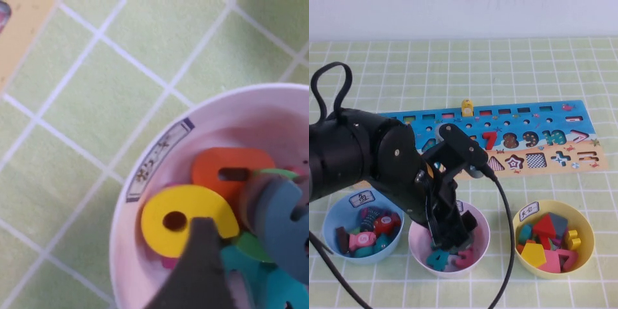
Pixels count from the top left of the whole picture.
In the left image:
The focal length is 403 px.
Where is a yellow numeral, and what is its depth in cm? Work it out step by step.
Pixel: (183, 216)
Endpoints: (143, 233), (227, 202)
Size in the image = √((227 - 143)² + (233 - 202)²) = 90 px
Real size ≈ 3.7 cm
Depth = focal length · real size / size in the image = 403 · 3.7 / 90 = 16.6 cm
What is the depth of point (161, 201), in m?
0.17
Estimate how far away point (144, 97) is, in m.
0.19
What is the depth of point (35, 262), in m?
0.19
